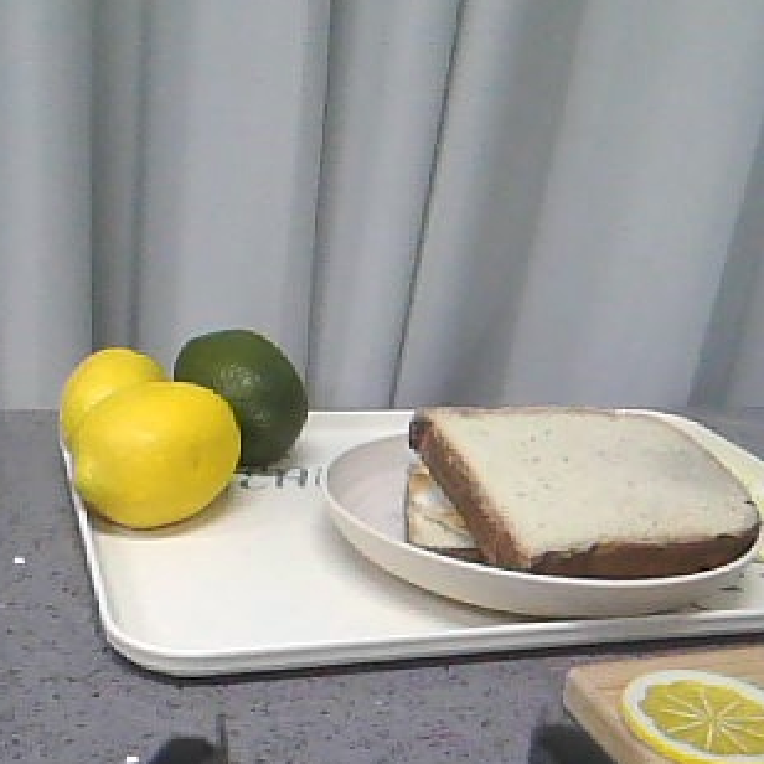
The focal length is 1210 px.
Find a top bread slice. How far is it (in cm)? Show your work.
Pixel: (564, 492)
Edge pixels: (445, 492), (747, 492)
Apparent size = 747 - 445 = 302 px
Physical size ~ 13.7 cm
Distance from the camera = focal length * physical size / apparent size = 1210 * 13.7 / 302 = 54.9 cm
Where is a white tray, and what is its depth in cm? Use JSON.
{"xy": [251, 586], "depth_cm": 50.2}
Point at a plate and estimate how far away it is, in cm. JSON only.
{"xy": [365, 479], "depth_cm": 60.9}
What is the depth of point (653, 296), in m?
0.817
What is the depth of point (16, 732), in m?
0.396
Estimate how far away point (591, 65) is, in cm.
76.4
